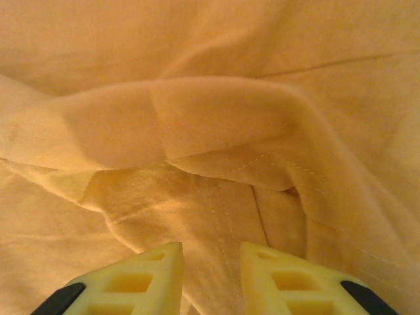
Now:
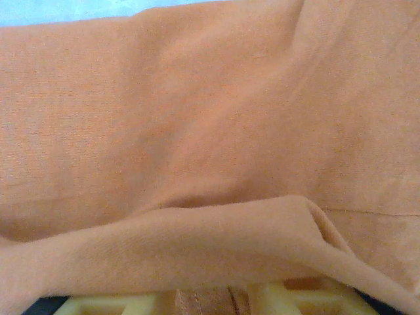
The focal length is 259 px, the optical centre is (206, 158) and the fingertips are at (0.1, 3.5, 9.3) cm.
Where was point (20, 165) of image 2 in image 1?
[72, 39]
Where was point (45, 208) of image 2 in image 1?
[91, 74]
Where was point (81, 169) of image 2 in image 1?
[121, 41]
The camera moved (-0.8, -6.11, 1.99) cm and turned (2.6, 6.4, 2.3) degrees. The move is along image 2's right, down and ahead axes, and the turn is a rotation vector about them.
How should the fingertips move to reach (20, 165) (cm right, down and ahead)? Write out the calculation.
In image 1: (72, 39)
Lens distortion: small
Corrected for the turn = (72, 39) rotated by (-2.6, -6.4, -2.3) degrees = (31, 52)
Shift in y = 52 - 165 = -113 px
Pixels from centre = 52 - 158 = -106 px
Depth = (focal length * move down - pixels from centre * move ahead) / shift = (259 * (-6.11) - (-106) * 1.99) / (-113) = (-1582.49 - (-210.94)) / (-113) = -1371.55 / (-113) = 12.1 cm
Right of the camera ~ -8.9 cm
Down from the camera ~ 0.3 cm
Offset = (right, down, depth) - fingertips = (-8.9, 0.3, 12.1) - (0.1, 3.5, 9.3) = (-9.0, -3.2, 2.8) cm
Is that point where the fingertips would close? no
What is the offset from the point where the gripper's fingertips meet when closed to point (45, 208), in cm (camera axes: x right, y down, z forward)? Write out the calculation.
In image 1: (91, 74)
Lens distortion: small
Corrected for the turn = (91, 74) rotated by (-2.6, -6.4, -2.3) degrees = (53, 88)
Shift in y = 88 - 208 = -120 px
Pixels from centre = 88 - 158 = -70 px
Depth = (focal length * move down - pixels from centre * move ahead) / shift = (259 * (-6.11) - (-70) * 1.99) / (-120) = (-1582.49 - (-139.3)) / (-120) = -1443.19 / (-120) = 12.0 cm
Right of the camera = (x - centre x) * depth / focal length = (45 - 206) * 12.0 / 259 = -7.5 cm
Down from the camera = (y - centre y) * depth / focal length = (208 - 158) * 12.0 / 259 = 2.3 cm
Offset = (right, down, depth) - fingertips = (-7.5, 2.3, 12.0) - (0.1, 3.5, 9.3) = (-7.6, -1.2, 2.7) cm
Is that point where the fingertips would close? no
